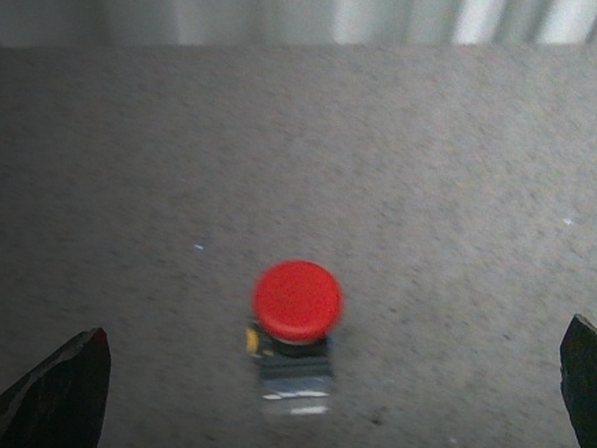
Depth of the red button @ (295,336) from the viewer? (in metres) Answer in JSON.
{"answer_m": 0.214}
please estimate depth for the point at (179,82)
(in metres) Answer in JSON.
{"answer_m": 0.457}
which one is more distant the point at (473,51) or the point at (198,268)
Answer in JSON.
{"answer": "point at (473,51)"}
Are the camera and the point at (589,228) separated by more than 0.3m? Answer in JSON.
{"answer": true}
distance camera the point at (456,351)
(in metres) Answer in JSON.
{"answer_m": 0.294}
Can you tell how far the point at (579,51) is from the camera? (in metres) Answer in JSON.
{"answer_m": 0.511}
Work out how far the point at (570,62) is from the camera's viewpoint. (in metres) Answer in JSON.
{"answer_m": 0.499}
